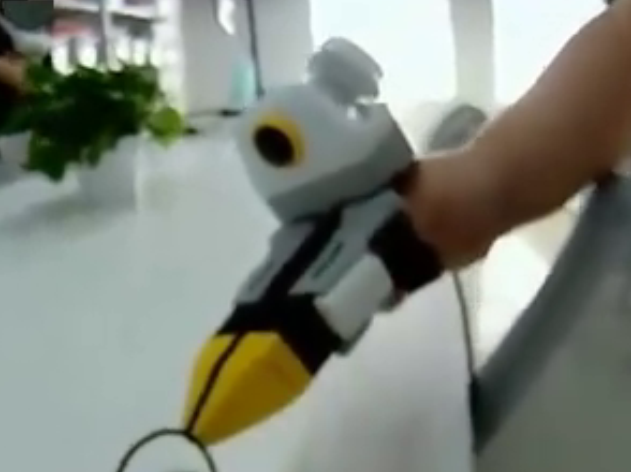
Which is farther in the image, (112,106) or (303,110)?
(112,106)

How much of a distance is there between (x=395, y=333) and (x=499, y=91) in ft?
17.684

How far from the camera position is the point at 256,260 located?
0.543m

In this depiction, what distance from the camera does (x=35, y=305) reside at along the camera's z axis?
42.1cm

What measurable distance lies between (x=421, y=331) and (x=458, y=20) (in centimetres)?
544.4

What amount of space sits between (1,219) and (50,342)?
0.601 m

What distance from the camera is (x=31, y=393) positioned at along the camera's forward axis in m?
0.280

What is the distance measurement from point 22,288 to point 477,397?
500 mm

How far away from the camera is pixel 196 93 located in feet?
16.428

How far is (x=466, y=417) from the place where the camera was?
0.964 ft

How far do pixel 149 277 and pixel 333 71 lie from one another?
36.8cm

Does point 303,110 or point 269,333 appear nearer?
point 269,333

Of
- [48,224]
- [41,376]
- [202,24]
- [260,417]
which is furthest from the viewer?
[202,24]

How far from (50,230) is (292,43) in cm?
505.7

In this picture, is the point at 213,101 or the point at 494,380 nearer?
the point at 494,380

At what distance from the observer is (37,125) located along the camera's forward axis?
2.338 ft

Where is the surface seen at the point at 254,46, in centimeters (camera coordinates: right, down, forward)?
(-24.6, -95.2, 213.6)

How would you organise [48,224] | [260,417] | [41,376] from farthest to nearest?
[48,224]
[41,376]
[260,417]

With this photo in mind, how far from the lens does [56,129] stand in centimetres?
72.2

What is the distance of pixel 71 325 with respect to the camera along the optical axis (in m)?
0.386

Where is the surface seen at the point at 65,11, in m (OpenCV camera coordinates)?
(-1.703, -1.809, 2.796)

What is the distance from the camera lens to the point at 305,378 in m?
0.169

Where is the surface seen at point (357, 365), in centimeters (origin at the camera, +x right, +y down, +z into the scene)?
(3.5, 9.9, 34.6)
